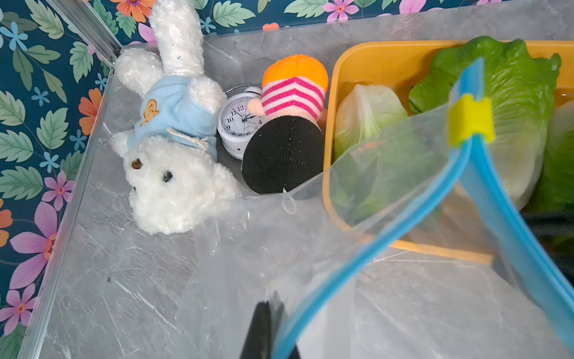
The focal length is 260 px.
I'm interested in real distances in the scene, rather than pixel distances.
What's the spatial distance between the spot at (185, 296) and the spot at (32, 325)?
Straight line: 23.4 centimeters.
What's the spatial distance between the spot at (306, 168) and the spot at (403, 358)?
Straight line: 21.9 centimeters.
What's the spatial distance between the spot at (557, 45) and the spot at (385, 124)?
Straight line: 23.6 centimeters.
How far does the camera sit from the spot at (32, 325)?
It's 35.8 centimeters away.
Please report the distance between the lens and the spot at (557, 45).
Somewhere near 31.8 centimeters.
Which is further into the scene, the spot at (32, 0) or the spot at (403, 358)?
Looks like the spot at (32, 0).
